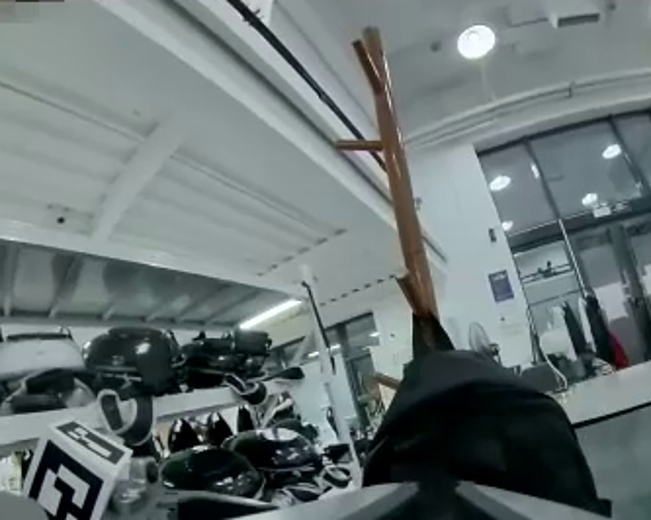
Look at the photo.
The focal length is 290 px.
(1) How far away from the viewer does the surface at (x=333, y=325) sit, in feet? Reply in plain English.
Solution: The z-distance from the camera to the surface at (x=333, y=325) is 18.7 feet.
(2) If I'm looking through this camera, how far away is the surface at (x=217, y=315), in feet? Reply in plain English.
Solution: From the lens, the surface at (x=217, y=315) is about 5.3 feet away.
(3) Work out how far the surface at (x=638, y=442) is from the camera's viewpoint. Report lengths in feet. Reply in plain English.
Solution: From the lens, the surface at (x=638, y=442) is about 3.6 feet away.
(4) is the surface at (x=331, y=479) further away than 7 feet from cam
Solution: Nope
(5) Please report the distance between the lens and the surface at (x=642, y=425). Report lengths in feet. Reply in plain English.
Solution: From the viewpoint of this photo, the surface at (x=642, y=425) is 4.2 feet away.
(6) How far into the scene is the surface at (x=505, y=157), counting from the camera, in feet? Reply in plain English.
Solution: Looking through the camera, the surface at (x=505, y=157) is about 15.6 feet away.
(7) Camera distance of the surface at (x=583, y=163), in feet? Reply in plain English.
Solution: The camera is separated from the surface at (x=583, y=163) by 12.8 feet.
